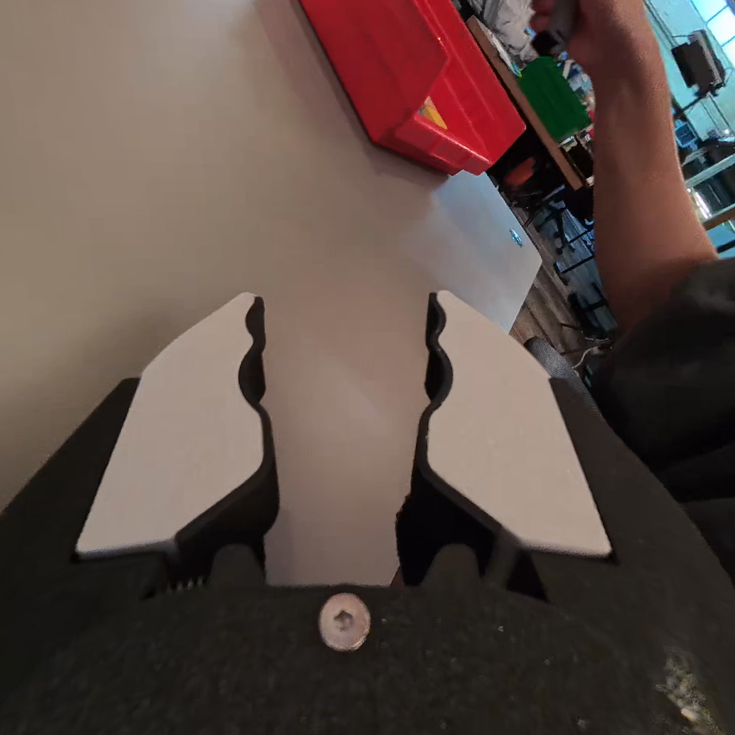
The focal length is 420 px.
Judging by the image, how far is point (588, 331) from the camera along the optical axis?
3.65m

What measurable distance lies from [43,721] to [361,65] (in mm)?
482

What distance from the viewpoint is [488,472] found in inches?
2.91

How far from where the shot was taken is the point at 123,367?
0.16 meters

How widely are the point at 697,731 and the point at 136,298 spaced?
0.628 feet

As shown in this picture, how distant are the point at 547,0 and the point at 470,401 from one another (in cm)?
51.9

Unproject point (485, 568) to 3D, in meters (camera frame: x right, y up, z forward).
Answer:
(0.018, -0.031, 0.071)

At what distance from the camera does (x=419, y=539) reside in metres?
0.23

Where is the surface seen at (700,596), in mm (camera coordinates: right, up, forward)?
(43, -29, 60)

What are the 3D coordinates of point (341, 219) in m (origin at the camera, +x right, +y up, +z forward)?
(-0.020, 0.115, 0.313)

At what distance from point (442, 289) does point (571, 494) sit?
33.6 cm

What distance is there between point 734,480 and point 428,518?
330 millimetres

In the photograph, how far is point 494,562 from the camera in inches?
2.70

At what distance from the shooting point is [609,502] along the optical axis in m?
0.07

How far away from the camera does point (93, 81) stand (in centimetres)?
19.6

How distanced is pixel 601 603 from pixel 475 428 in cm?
3.1

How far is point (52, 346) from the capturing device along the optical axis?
0.14m

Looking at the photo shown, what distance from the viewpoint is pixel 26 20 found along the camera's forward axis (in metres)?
0.18
